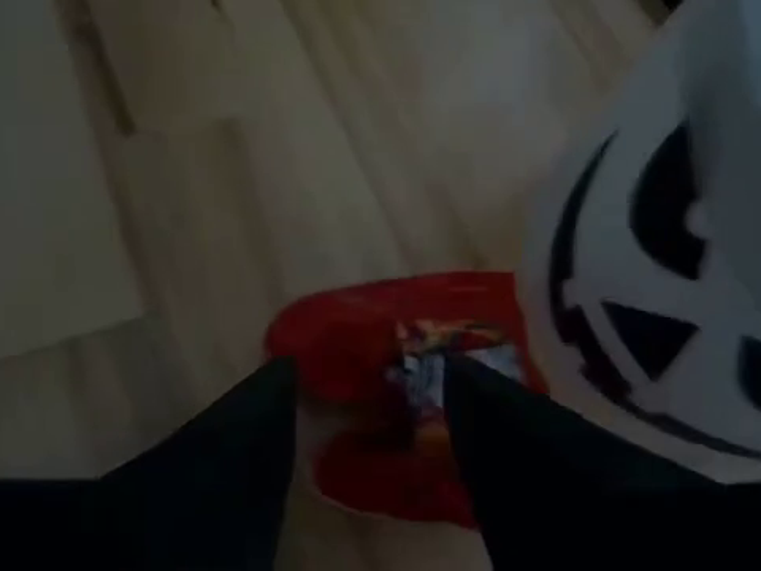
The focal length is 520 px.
Distance and direction, both horizontal and vertical, from the gripper's aim to the red candy packet seen at (409, 389)? Answer: Right by 0.8 centimetres, then down by 0.6 centimetres
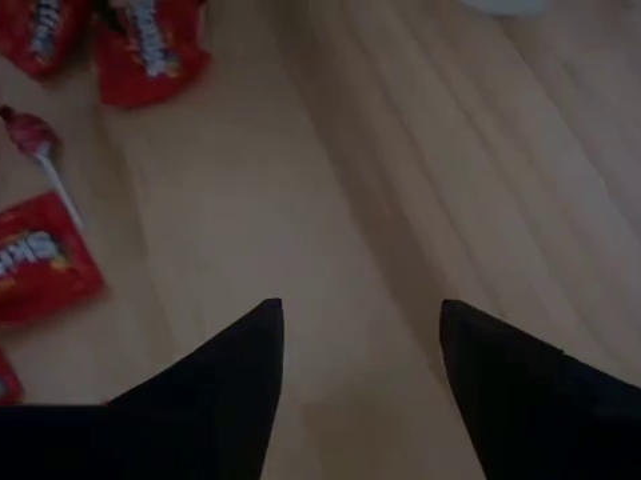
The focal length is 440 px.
Distance and direction, both horizontal and vertical, from the gripper's aim to the lollipop seen at (35, 139)? Answer: Left by 17.3 centimetres, then up by 2.6 centimetres
